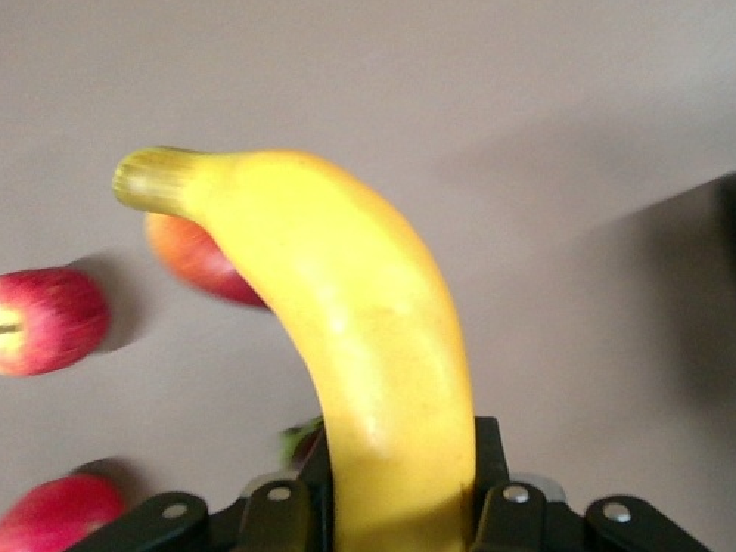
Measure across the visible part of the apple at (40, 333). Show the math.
True size ~ 6.7 cm
Opposite edges: (40, 269), (40, 374)
Apparent size = 374 - 269 = 105 px
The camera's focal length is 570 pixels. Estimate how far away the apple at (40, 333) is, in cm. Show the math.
Distance = focal length * true size / apparent size = 570 * 6.7 / 105 = 36.4 cm
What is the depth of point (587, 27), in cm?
35.3
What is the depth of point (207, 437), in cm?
40.6
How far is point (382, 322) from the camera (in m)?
0.12
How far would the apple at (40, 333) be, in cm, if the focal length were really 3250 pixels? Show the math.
Distance = focal length * true size / apparent size = 3250 * 6.7 / 105 = 207.4 cm
